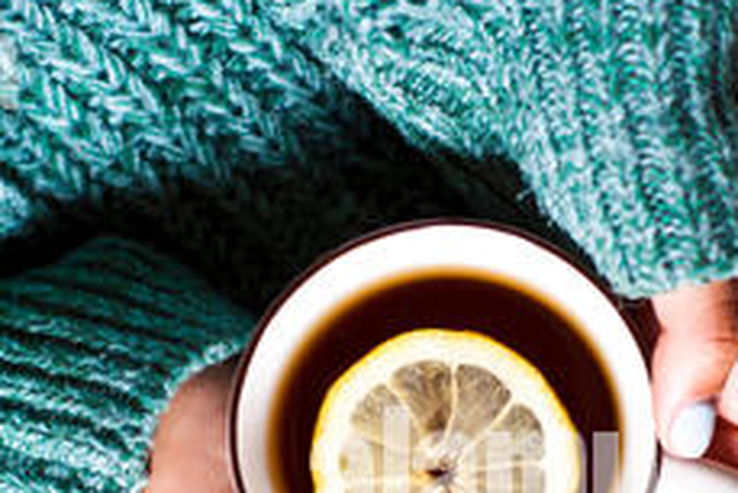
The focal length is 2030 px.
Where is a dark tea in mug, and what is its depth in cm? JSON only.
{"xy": [462, 317], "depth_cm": 44.3}
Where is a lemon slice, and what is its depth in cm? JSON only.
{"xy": [443, 465], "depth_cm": 44.0}
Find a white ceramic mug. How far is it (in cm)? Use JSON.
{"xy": [617, 362], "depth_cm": 43.4}
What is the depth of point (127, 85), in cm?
46.0
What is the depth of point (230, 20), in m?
0.459
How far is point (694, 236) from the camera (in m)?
0.422
